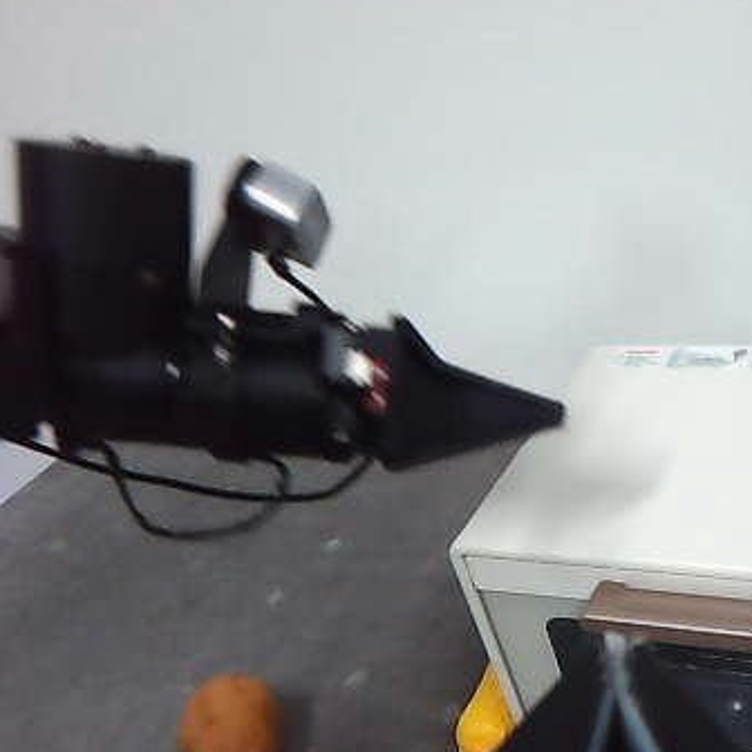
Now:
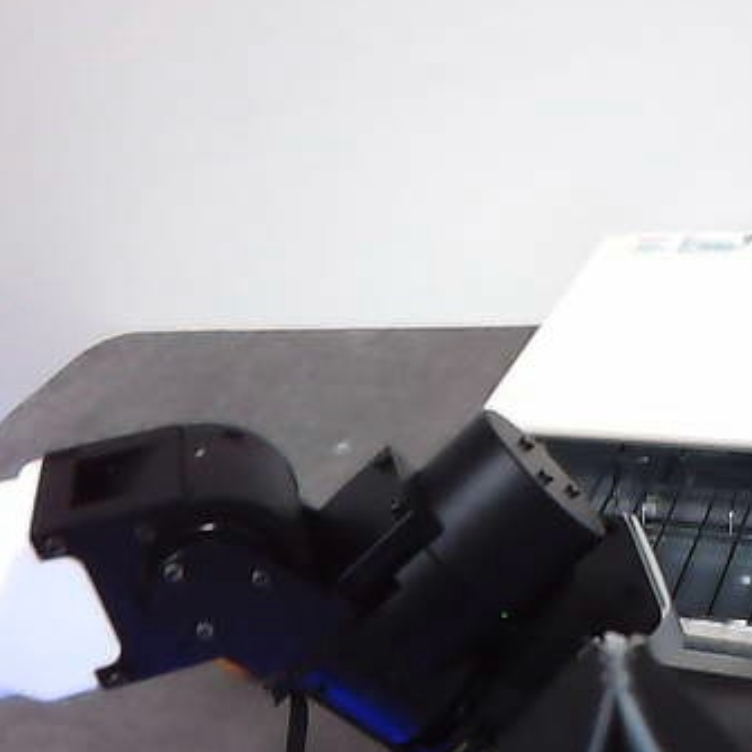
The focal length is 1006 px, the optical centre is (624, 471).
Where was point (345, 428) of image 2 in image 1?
[332, 531]
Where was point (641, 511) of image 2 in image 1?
hidden
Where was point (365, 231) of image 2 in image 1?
hidden
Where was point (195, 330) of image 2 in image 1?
hidden
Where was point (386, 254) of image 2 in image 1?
hidden
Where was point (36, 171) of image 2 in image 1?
hidden
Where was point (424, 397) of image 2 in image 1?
[413, 499]
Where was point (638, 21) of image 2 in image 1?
[631, 134]
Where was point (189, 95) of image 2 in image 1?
hidden
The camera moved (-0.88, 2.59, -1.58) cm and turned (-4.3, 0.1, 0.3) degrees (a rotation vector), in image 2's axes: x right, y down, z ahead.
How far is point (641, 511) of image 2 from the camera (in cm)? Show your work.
In image 1: hidden, so can't triangulate
Depth by eye ≈ 69.3 cm
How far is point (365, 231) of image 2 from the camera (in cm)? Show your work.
In image 1: hidden, so can't triangulate
Depth by eye ≈ 99.1 cm
